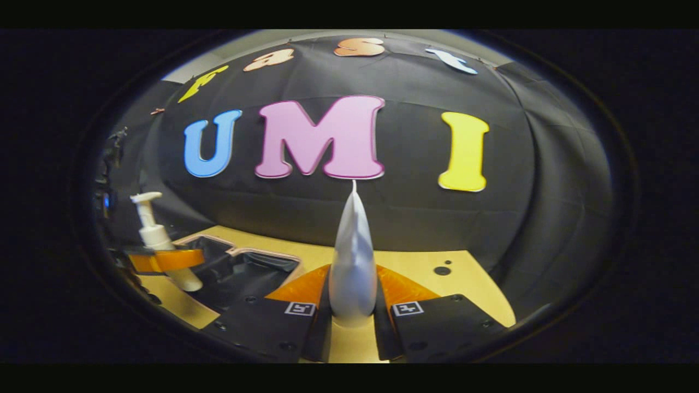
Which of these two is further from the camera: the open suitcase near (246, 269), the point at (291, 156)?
point at (291, 156)

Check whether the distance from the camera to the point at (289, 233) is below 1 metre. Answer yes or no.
yes

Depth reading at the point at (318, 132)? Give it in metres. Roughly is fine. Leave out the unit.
0.38

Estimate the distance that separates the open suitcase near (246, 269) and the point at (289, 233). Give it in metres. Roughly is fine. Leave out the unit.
0.23

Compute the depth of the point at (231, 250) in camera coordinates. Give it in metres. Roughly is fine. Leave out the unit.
0.37

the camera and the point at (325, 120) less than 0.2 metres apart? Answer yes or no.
no

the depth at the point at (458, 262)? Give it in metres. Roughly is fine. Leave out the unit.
0.42

